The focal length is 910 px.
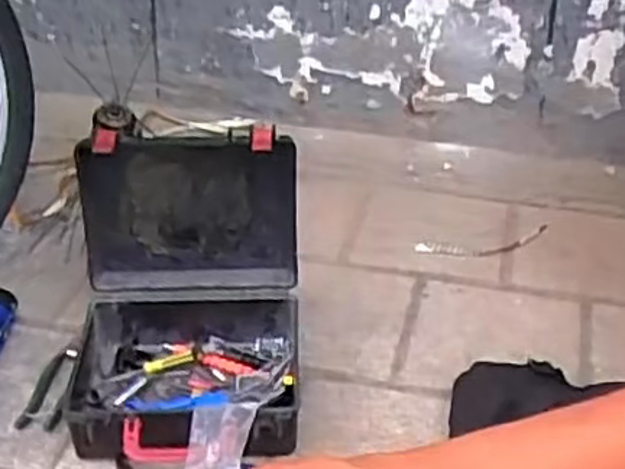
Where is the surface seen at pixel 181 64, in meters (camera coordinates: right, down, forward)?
(-0.240, -0.312, 1.680)

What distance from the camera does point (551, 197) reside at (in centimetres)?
156.1

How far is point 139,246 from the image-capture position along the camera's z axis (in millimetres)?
1215

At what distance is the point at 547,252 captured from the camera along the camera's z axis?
1.432 metres

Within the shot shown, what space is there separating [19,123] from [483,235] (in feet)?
2.412

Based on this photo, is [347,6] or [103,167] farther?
[347,6]

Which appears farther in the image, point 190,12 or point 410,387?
point 190,12

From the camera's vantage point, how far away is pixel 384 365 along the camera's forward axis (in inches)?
48.79

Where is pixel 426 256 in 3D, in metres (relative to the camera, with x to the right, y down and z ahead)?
(0.177, 0.035, 1.419)

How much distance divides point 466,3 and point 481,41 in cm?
7.0

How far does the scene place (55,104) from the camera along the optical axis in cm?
166.8

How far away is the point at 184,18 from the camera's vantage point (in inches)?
63.93

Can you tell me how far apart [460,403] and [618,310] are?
1.078ft

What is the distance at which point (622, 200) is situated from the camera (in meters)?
1.556

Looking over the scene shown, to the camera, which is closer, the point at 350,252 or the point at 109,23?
the point at 350,252

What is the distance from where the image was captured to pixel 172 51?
5.474 ft

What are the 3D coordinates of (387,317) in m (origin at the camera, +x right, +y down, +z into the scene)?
(0.107, 0.120, 1.315)

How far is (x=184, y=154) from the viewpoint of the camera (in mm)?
1128

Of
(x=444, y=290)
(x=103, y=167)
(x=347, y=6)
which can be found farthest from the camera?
(x=347, y=6)

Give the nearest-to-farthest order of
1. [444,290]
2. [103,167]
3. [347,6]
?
1. [103,167]
2. [444,290]
3. [347,6]

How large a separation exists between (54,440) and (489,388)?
1.803ft

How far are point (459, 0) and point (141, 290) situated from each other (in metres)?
0.726

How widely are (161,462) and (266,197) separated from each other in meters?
0.352
